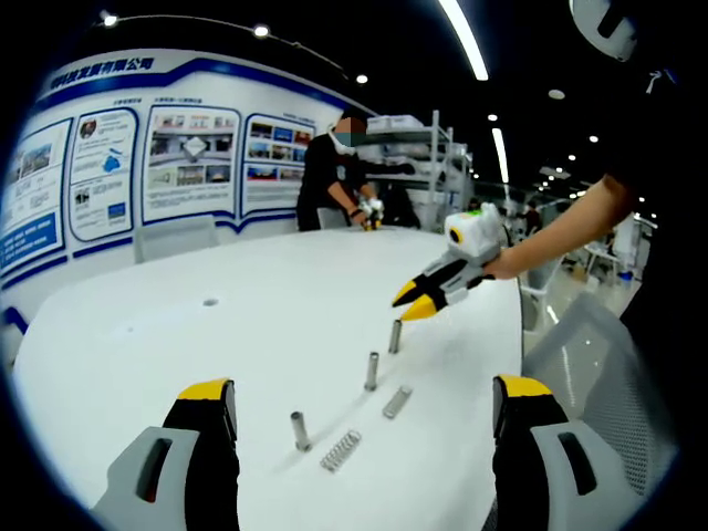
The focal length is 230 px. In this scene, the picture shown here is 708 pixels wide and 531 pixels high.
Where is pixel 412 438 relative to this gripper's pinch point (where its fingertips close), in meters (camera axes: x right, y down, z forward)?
(0.053, 0.124, 0.089)

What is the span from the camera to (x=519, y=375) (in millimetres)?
288

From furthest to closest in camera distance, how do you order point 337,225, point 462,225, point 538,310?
point 337,225
point 538,310
point 462,225

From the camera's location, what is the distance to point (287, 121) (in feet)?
7.075

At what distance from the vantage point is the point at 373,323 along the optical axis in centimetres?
44.3

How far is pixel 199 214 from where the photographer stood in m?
1.730

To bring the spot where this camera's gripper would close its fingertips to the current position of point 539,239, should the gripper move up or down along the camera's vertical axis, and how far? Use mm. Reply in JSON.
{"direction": "up", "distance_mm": 106}

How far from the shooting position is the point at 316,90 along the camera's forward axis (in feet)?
7.553

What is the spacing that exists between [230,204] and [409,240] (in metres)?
1.742

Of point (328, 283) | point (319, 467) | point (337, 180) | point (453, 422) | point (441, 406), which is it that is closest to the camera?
point (319, 467)

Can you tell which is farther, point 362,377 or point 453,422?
point 362,377

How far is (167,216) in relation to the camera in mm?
1466

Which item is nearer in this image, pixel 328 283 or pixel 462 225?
pixel 462 225

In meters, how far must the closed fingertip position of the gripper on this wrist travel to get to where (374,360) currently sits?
0.153

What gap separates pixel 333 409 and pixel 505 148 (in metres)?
5.982

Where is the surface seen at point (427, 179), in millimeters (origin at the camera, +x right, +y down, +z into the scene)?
(676, -923, 2174)

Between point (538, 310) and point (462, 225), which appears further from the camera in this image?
point (538, 310)

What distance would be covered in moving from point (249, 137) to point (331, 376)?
242.9cm

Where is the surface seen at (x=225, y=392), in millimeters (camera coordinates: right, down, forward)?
(-59, 53, 80)

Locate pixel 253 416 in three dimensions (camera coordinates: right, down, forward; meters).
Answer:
(-0.123, 0.168, 0.213)

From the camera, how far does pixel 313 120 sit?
7.981 feet

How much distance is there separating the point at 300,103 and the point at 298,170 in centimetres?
87.3

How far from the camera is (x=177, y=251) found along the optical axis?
31.34 inches

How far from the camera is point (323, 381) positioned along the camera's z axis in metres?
0.288

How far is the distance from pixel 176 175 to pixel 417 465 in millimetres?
2296

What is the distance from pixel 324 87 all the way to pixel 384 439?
340.3 cm

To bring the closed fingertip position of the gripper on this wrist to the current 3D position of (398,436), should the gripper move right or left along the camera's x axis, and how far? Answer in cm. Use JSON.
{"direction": "right", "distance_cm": 3.8}
